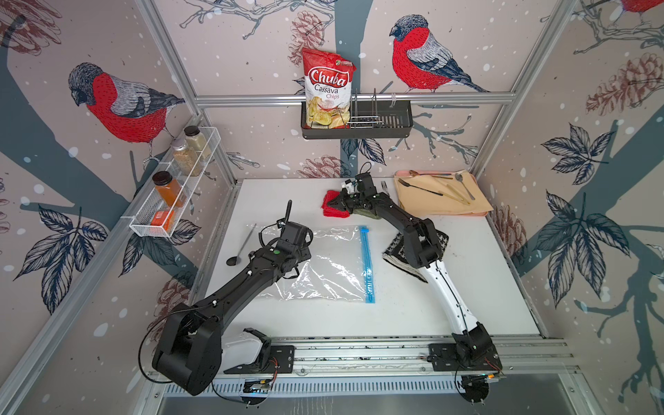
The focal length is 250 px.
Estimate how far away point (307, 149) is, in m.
1.164
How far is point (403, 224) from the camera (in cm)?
76.4
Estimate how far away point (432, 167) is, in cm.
125.1
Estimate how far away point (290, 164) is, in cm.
123.1
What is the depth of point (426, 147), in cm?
118.3
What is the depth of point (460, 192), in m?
1.164
